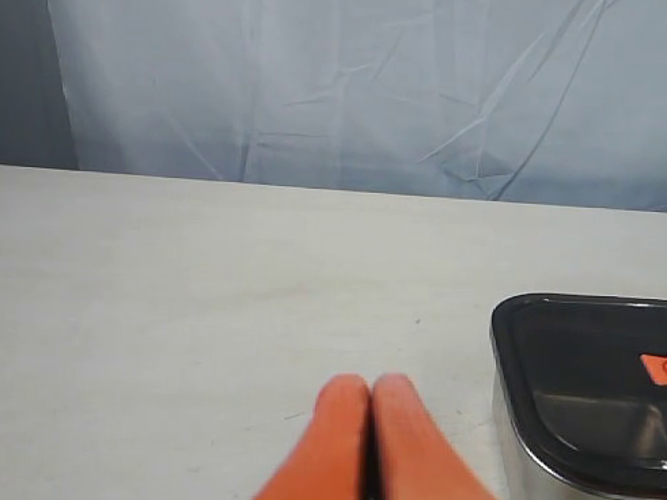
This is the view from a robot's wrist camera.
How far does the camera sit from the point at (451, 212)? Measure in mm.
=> 660
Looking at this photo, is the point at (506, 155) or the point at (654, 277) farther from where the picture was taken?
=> point at (506, 155)
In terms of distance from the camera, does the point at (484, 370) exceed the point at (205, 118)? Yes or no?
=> No.
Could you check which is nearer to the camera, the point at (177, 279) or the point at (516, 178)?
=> point at (177, 279)
